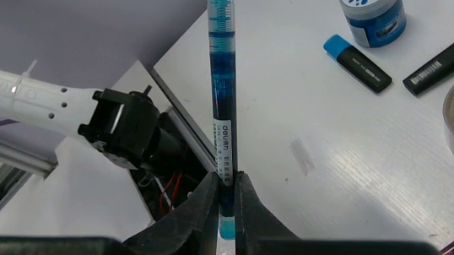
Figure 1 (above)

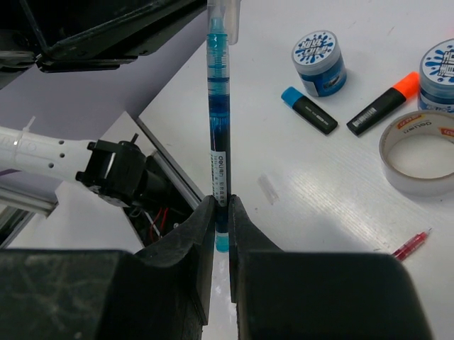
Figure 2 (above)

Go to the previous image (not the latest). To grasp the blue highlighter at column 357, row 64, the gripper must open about 3cm.
